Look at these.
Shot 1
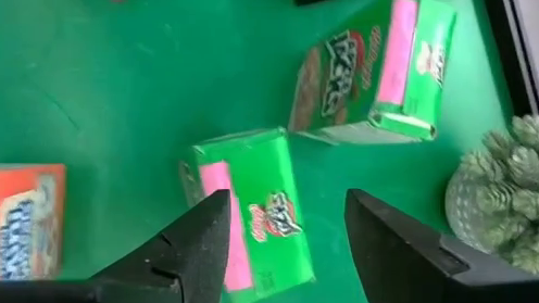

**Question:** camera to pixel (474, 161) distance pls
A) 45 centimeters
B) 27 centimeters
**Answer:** B) 27 centimeters

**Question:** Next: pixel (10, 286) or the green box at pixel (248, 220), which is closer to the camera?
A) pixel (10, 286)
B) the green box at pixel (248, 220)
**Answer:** A) pixel (10, 286)

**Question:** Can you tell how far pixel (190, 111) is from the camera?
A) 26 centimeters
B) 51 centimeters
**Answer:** A) 26 centimeters

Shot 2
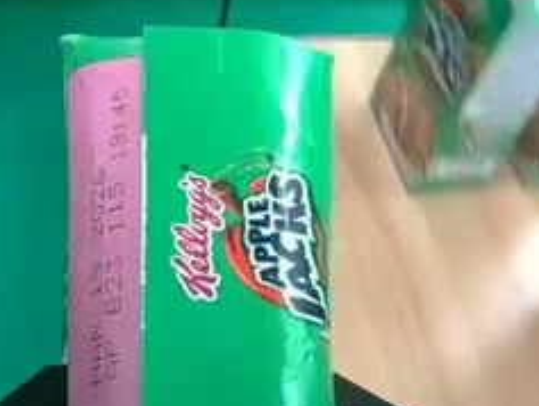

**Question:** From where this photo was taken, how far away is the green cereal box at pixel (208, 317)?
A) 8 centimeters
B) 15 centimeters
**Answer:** A) 8 centimeters

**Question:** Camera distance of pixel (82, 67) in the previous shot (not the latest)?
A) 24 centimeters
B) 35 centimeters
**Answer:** A) 24 centimeters

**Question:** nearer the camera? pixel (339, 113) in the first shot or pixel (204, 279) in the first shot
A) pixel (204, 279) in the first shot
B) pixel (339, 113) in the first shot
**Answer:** A) pixel (204, 279) in the first shot

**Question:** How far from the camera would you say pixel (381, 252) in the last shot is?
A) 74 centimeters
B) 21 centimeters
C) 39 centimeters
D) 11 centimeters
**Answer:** C) 39 centimeters

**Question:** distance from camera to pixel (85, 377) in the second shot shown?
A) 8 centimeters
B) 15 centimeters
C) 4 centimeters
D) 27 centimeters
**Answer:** A) 8 centimeters

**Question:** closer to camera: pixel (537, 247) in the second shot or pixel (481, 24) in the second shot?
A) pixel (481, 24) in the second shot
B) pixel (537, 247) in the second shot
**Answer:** A) pixel (481, 24) in the second shot

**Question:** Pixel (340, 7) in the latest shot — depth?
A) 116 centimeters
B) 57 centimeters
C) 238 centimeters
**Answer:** B) 57 centimeters

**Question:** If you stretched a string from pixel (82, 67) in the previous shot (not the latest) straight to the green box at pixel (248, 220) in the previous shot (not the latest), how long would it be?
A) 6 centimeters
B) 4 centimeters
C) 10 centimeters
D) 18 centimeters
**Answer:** D) 18 centimeters

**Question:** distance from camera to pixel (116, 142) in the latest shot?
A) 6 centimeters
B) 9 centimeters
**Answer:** B) 9 centimeters

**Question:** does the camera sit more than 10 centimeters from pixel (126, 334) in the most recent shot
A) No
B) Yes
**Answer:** A) No

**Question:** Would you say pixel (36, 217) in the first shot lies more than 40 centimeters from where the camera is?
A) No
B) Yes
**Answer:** A) No

